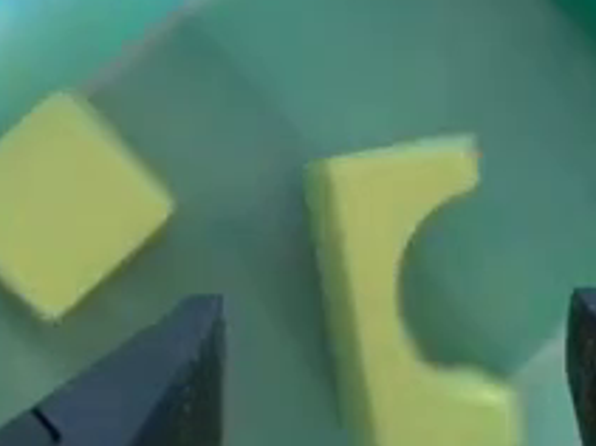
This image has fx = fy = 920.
[request] Find the depth of the translucent teal plastic bin seen at column 244, row 199. Roughly is fine. Tell me briefly.
[reply] Roughly 20 centimeters from the viewpoint.
[request] Find the depth of the point at column 388, row 334. Roughly is fine. Tell me briefly.
[reply] Roughly 17 centimeters from the viewpoint.
[request] Find the depth of the yellow-green cube seen at column 55, row 204. Roughly is fine. Tell me briefly.
[reply] Roughly 16 centimeters from the viewpoint.
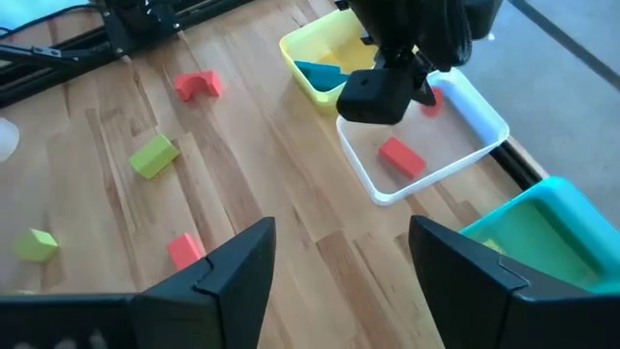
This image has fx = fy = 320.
[request] Find the depth of the point at column 555, row 18. Roughly is fine. Tell me briefly.
[reply] Roughly 161 centimeters from the viewpoint.
[request] Find the depth of the point at column 520, row 275. Roughly is fine. Tell me briefly.
[reply] Roughly 6 centimeters from the viewpoint.
[request] Find the depth of the yellow bin seen at column 320, row 44. Roughly is fine. Tell me briefly.
[reply] Roughly 52 centimeters from the viewpoint.
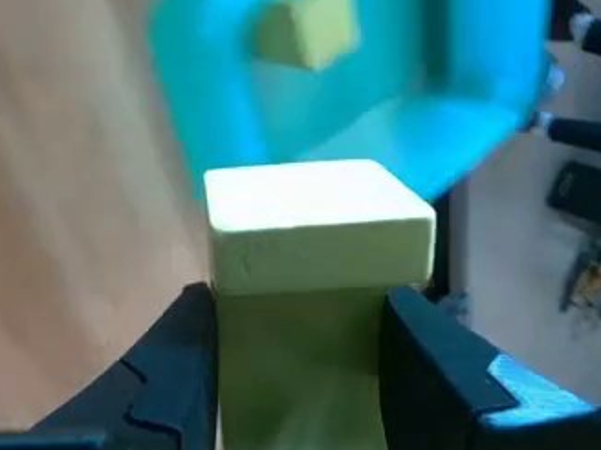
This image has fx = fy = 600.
[request] Find the depth of the yellow-green block seen at column 317, row 225. Roughly is fine. Tell me briefly.
[reply] Roughly 9 centimeters from the viewpoint.
[request] Find the depth of the point at column 41, row 48. Roughly is fine. Tell me briefly.
[reply] Roughly 20 centimeters from the viewpoint.
[request] Find the depth of the point at column 543, row 432. Roughly is fine. Tell me briefly.
[reply] Roughly 5 centimeters from the viewpoint.
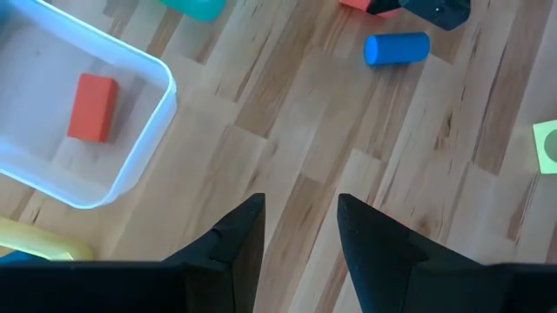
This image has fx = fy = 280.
[request] Find the depth of the point at column 429, row 207. Roughly is fine. Tell me briefly.
[reply] Roughly 31 centimeters from the viewpoint.
[request] Find the depth of the red block seen at column 91, row 106. Roughly is fine. Tell me briefly.
[reply] Roughly 25 centimeters from the viewpoint.
[request] Find the depth of the bins seen at column 97, row 143. Roughly is fine. Tell me briefly.
[reply] Roughly 27 centimeters from the viewpoint.
